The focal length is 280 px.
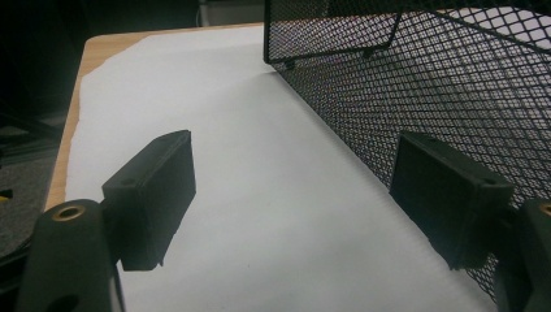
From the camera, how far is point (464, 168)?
7.6 cm

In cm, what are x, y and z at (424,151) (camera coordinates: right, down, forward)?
(4.7, -0.2, 8.8)

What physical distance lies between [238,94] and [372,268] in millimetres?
194

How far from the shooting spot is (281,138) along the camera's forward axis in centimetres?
22.3

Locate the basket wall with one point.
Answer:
(416, 83)

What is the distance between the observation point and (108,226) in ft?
0.23

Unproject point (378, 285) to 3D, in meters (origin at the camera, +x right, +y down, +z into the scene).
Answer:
(0.051, 0.063, 0.138)

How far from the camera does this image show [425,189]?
0.289 feet

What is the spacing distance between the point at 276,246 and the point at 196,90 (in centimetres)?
18.4

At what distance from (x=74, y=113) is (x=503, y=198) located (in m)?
0.30

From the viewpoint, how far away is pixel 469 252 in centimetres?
7.7

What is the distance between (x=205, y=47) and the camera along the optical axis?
0.36 metres

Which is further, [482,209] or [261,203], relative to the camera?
[261,203]

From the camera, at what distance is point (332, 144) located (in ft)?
0.72

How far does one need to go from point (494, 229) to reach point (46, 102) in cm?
175.3

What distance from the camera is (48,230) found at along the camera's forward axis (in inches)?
2.42

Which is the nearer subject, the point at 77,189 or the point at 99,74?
the point at 77,189

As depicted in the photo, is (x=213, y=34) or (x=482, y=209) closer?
(x=482, y=209)
